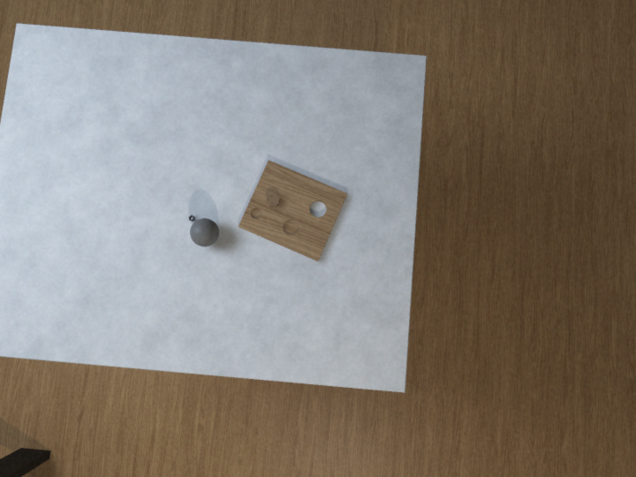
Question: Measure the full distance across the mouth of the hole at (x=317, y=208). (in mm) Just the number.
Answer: 41

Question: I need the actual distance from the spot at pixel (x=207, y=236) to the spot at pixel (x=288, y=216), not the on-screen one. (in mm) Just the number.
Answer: 195

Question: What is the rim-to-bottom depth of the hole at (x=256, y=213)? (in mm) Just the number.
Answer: 6

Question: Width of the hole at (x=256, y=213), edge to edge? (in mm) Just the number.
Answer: 27

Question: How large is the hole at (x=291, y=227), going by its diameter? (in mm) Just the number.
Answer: 39

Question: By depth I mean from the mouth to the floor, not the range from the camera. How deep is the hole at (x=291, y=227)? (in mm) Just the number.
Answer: 5

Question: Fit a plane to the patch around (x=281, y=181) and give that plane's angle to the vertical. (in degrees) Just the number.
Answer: 90

